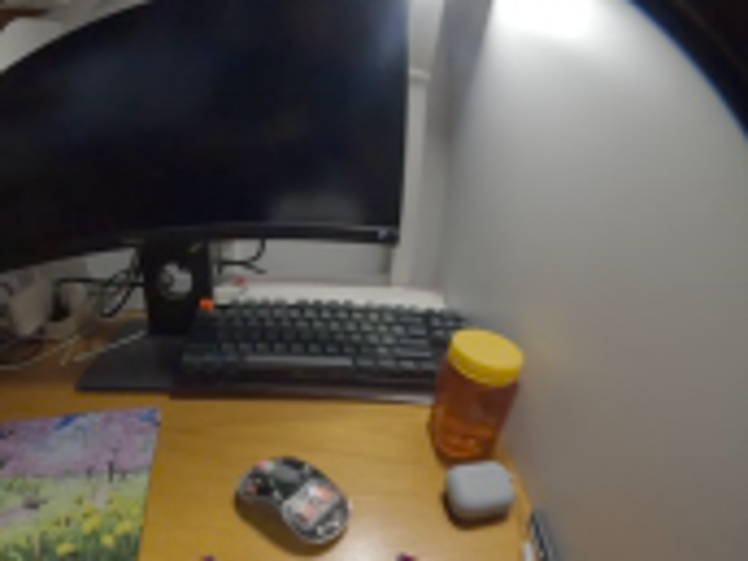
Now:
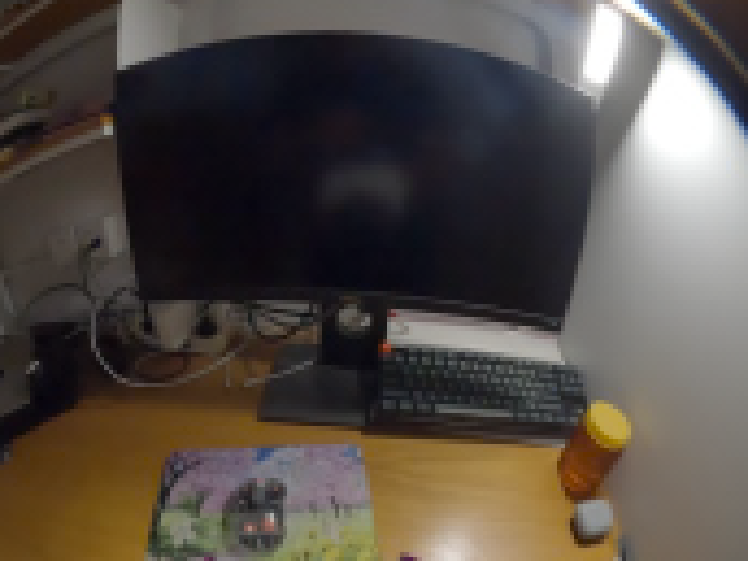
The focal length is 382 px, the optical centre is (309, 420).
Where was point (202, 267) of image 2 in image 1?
[16, 235]
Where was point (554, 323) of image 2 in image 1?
[383, 234]
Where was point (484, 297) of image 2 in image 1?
[280, 212]
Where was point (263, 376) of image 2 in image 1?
[94, 351]
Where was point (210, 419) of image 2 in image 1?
[36, 394]
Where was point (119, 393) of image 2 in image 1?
out of view
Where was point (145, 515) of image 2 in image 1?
out of view
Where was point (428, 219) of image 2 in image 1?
[200, 139]
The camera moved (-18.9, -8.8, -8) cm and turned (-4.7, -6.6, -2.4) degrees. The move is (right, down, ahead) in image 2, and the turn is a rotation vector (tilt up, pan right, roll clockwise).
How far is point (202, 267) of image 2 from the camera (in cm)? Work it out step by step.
Match in image 1: (16, 235)
Lens distortion: too large to triangulate
Estimated depth ≈ 41.8 cm
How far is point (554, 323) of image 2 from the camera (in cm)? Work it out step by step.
Match in image 1: (383, 234)
Lens distortion: too large to triangulate
Estimated depth ≈ 40.1 cm
